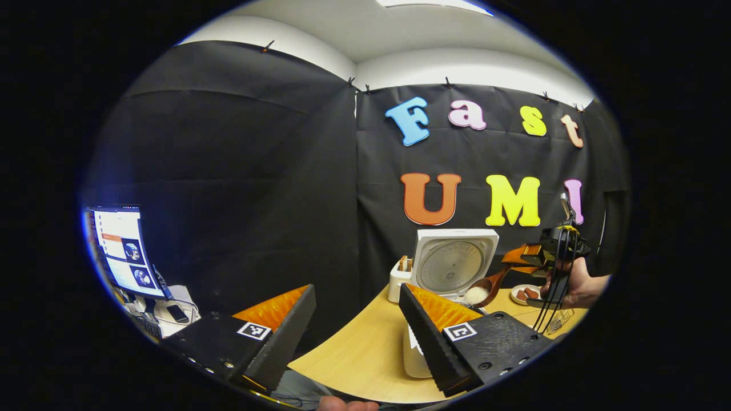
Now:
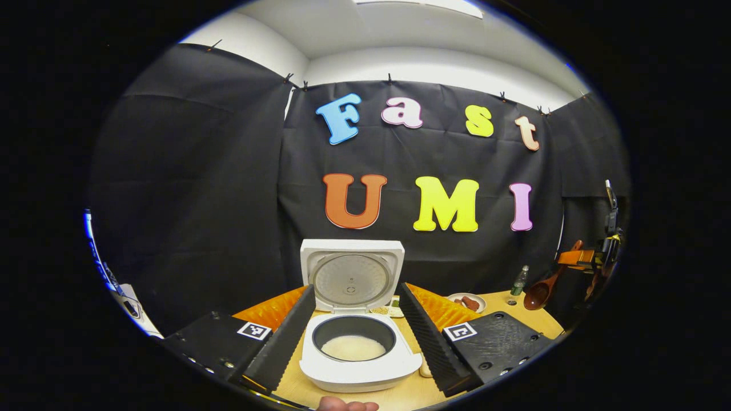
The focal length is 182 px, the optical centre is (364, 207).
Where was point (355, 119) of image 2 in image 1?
[425, 121]
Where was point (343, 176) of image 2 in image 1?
[420, 176]
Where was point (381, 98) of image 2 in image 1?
[445, 101]
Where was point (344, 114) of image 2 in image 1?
[414, 117]
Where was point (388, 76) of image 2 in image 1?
[446, 80]
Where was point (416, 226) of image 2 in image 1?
[487, 221]
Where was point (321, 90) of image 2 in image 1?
[384, 93]
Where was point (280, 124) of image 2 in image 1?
[352, 126]
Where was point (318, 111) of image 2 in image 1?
[388, 113]
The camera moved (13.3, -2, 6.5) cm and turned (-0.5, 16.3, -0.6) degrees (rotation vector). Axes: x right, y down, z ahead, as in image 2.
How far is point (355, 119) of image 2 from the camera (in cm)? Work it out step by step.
Same point in image 1: (425, 121)
Lens distortion: too large to triangulate
Depth ≈ 86.5 cm
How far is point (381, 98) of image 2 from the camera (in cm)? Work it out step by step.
Same point in image 1: (445, 101)
Lens distortion: too large to triangulate
Depth ≈ 84.7 cm
